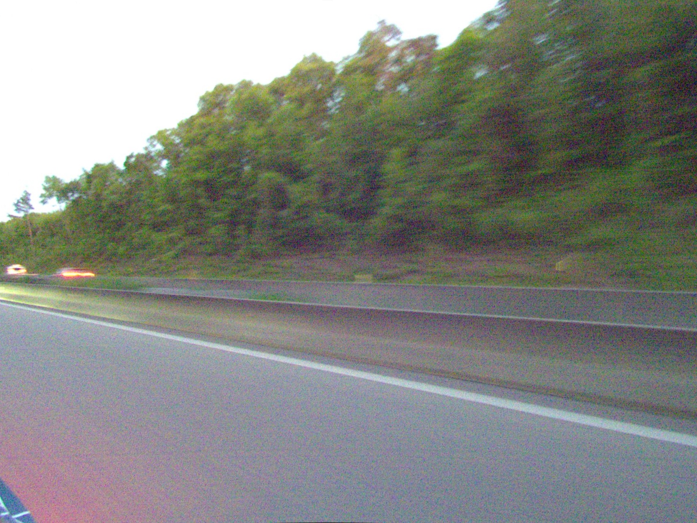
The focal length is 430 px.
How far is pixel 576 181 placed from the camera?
116ft

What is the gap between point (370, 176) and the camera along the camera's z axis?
45889 mm

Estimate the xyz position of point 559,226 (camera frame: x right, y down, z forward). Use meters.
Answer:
(14.13, -2.27, 29.77)

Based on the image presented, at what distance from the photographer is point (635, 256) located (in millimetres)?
26344

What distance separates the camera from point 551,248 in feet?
102

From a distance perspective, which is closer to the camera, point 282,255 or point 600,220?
point 600,220

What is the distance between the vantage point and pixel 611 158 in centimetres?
3363

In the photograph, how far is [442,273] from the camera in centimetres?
3205

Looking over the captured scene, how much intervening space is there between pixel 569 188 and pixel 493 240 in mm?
8039

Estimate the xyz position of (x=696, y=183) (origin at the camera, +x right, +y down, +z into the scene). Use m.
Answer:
(23.95, -5.24, 31.01)

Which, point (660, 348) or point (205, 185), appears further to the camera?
point (205, 185)

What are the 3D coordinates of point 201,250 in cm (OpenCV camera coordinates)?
(-2008, -145, 5869)

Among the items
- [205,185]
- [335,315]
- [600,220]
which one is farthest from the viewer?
[205,185]

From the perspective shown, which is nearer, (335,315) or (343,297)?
(335,315)

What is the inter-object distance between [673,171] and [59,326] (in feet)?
115

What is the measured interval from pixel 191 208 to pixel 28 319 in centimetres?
6325

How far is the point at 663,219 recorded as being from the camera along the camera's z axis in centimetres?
2699

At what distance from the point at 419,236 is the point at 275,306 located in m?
31.3

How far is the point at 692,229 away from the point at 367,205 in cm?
2580

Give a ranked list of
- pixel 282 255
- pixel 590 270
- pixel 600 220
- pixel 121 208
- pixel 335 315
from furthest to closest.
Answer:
pixel 121 208 > pixel 282 255 > pixel 600 220 > pixel 590 270 > pixel 335 315

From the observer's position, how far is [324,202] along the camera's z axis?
4506 centimetres

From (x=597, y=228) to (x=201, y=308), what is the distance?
87.4 ft

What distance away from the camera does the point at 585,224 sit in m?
31.6
